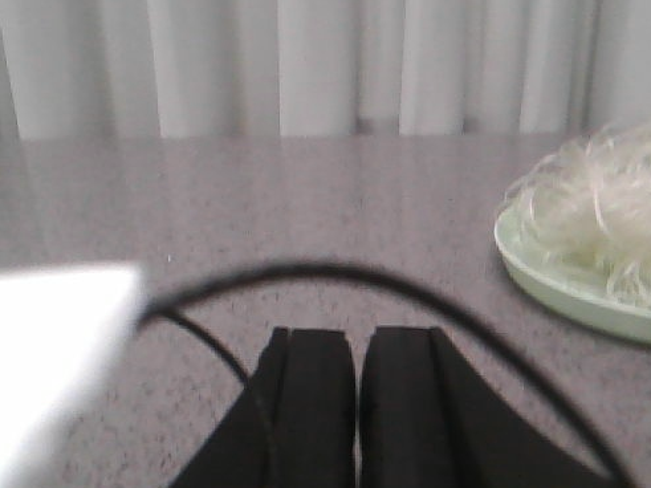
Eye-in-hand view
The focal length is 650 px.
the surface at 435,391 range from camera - 9.8 cm
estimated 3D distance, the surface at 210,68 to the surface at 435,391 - 67.9 cm
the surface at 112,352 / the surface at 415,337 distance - 23.9 cm
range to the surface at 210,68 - 72.6 cm
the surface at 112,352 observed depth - 32.0 cm
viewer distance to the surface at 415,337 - 11.5 cm
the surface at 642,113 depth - 68.5 cm
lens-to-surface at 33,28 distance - 71.0 cm
